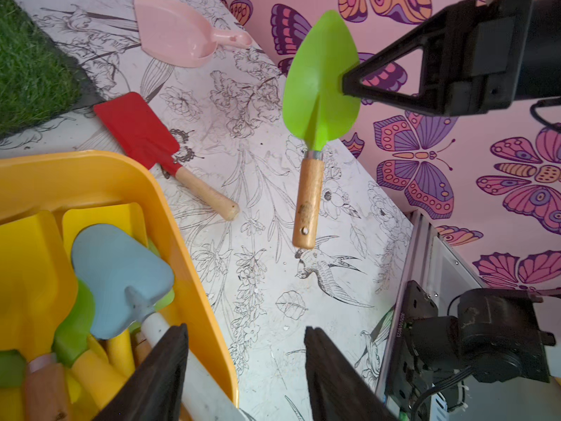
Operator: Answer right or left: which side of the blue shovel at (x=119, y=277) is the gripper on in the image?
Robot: right
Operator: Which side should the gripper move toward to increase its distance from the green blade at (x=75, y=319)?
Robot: right
